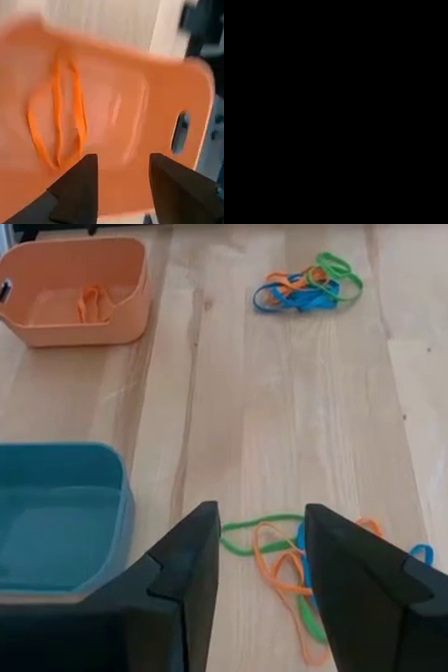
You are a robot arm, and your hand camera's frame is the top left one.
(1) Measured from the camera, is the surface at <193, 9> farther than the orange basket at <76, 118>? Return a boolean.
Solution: true
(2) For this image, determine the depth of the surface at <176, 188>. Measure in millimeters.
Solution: 78
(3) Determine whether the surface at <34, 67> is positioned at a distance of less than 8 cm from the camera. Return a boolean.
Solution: false
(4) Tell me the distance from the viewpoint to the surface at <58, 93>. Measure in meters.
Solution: 0.193
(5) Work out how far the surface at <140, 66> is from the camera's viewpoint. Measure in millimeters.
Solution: 216
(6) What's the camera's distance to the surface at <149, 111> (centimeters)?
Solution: 23.4
